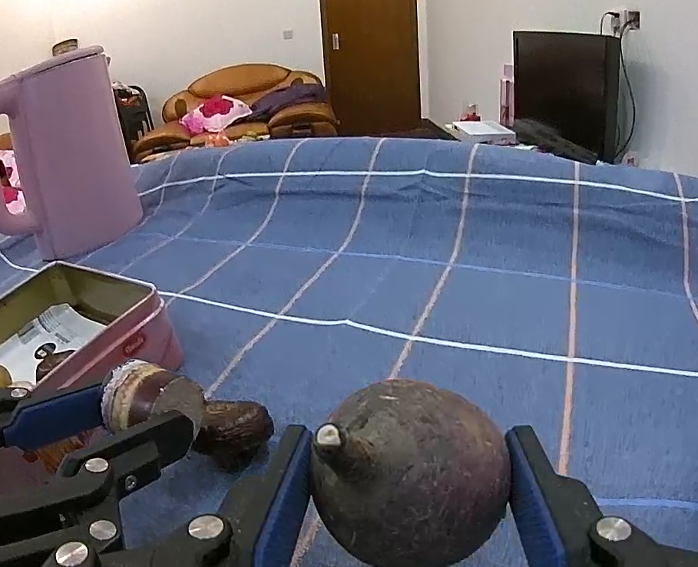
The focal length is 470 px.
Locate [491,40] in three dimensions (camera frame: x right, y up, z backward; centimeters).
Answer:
(81.7, 150.0, -251.0)

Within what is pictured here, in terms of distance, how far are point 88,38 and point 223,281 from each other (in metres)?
4.646

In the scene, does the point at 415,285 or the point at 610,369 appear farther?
the point at 415,285

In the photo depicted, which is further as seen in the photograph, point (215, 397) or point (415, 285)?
point (415, 285)

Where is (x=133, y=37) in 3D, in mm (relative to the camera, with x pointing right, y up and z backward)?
(-2043, 2281, -3619)

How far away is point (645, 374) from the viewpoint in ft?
0.687

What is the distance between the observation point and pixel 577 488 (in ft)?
0.256

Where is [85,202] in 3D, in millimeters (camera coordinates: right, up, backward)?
(-285, 89, -447)

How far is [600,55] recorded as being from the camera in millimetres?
1260

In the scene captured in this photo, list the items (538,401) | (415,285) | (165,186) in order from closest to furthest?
1. (538,401)
2. (415,285)
3. (165,186)

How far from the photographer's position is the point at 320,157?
1.438 ft

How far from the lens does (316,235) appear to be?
0.399m

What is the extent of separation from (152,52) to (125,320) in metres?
4.443

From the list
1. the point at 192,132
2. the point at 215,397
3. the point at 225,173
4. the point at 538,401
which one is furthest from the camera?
the point at 192,132

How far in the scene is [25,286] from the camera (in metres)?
0.295

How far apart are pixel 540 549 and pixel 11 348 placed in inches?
14.25

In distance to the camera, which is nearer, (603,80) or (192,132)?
(603,80)

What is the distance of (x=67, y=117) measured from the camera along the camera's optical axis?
1.326ft

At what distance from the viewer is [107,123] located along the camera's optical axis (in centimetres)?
44.7

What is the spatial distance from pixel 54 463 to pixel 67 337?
0.140 metres

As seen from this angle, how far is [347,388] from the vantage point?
9.16 inches

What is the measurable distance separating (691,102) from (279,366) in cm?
141.7

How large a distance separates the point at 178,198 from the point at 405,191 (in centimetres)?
27.2
